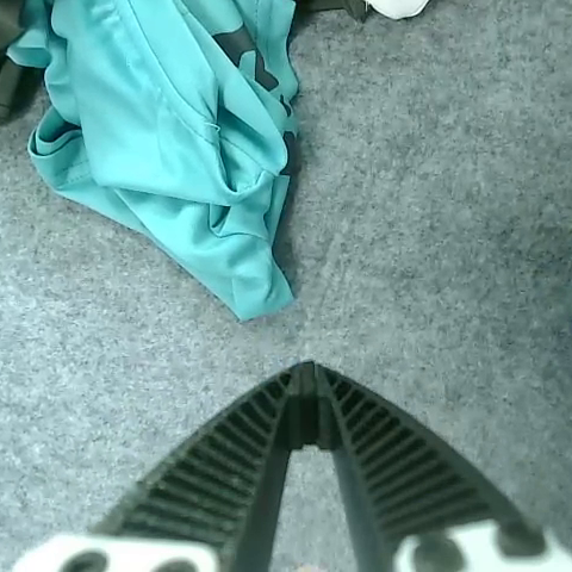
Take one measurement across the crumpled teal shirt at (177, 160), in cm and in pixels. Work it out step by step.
Physical size ≈ 12.2 cm
Opposite edges: (32, 160), (291, 160)
Size in the image = 291 - 32 = 259 px
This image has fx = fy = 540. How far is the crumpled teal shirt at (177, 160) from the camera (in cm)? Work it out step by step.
Distance from the camera = focal length * physical size / size in the image = 540 * 12.2 / 259 = 25.4 cm
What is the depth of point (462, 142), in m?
0.27
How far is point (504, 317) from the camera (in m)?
0.27
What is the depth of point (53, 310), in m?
0.28
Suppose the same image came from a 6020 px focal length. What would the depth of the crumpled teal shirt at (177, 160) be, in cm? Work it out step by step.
Distance from the camera = focal length * physical size / size in the image = 6020 * 12.2 / 259 = 283.6 cm
